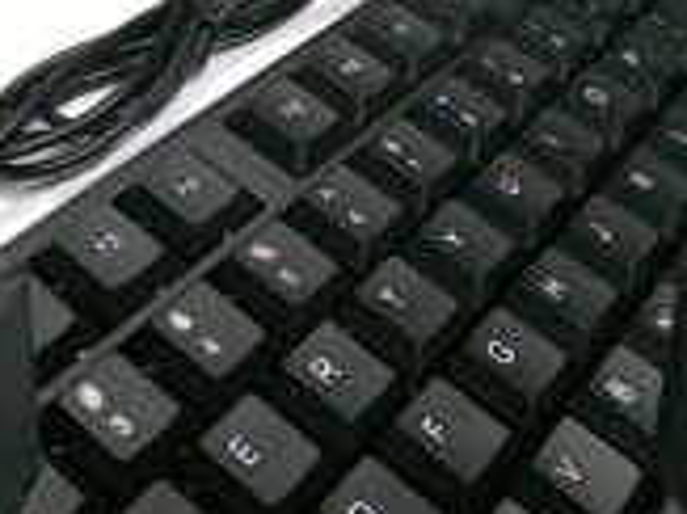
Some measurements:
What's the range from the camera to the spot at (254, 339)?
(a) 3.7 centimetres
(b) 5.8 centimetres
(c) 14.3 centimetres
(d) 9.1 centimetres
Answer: c
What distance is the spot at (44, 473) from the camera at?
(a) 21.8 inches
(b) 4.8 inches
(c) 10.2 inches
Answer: b
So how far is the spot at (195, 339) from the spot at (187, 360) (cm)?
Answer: 0.4 centimetres
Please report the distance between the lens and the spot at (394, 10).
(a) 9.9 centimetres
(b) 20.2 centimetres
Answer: b
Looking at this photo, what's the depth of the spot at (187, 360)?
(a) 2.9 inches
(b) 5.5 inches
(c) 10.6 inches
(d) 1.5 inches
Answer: b
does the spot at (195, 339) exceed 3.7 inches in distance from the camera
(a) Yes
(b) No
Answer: a
